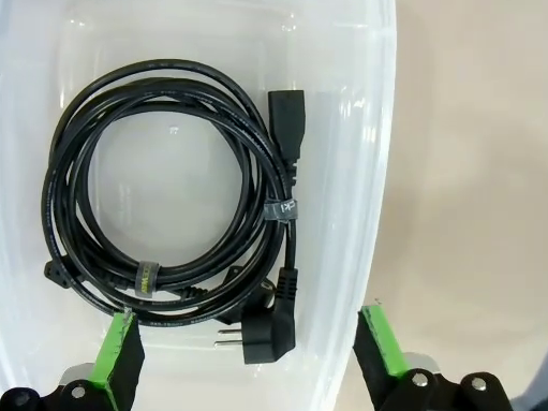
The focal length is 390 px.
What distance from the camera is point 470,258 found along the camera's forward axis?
0.330 metres

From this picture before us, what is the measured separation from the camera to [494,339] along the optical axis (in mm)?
367

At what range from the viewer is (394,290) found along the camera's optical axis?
1.072 feet

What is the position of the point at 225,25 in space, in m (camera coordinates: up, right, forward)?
(0.122, -0.031, 0.242)

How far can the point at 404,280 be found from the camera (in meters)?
0.326

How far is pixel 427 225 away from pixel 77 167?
27.2 cm

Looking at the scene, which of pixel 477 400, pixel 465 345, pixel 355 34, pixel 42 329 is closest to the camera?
pixel 477 400

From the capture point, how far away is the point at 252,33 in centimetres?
24.7

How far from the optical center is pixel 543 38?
0.920ft

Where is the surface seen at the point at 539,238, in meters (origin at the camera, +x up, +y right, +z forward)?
(-0.034, 0.278, 0.338)

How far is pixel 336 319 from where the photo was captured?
0.649 feet

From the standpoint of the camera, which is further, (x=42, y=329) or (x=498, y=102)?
(x=498, y=102)

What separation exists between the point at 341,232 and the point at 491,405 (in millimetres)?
121

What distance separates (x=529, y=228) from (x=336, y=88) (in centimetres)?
27.3

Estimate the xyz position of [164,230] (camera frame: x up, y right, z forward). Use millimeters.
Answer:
(-18, -79, 273)

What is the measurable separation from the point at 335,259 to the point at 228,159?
0.359 ft

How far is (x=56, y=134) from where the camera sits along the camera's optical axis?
0.218 meters

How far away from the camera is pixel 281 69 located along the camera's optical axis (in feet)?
0.845

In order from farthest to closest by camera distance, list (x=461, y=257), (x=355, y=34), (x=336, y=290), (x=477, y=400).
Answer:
(x=461, y=257) → (x=336, y=290) → (x=355, y=34) → (x=477, y=400)

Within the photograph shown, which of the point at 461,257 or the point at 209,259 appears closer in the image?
the point at 209,259

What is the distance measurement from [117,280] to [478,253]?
31.2 centimetres

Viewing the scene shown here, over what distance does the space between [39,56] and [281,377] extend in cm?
32.8

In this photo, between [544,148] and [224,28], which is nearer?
[224,28]
